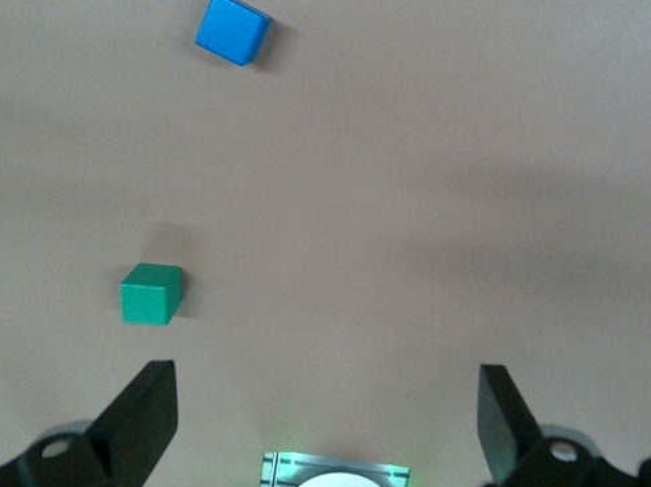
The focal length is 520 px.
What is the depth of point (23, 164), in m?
0.553
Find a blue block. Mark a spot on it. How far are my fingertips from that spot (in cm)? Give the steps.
Where the fingertips would meet: at (332, 377), depth ≈ 16.4 cm
Blue block: at (232, 31), depth ≈ 46.7 cm
Forward = object depth − fingertip depth = 46.7 − 16.4 = 30.3 cm
Right of the fingertips ≈ -11.1 cm
Down from the fingertips ≈ -20.4 cm
Distance = √(forward² + right² + down²) = √(30.3² + (-11.1)² + (-20.4)²) = 38.2 cm
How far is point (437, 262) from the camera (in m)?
0.604
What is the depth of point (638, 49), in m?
0.532
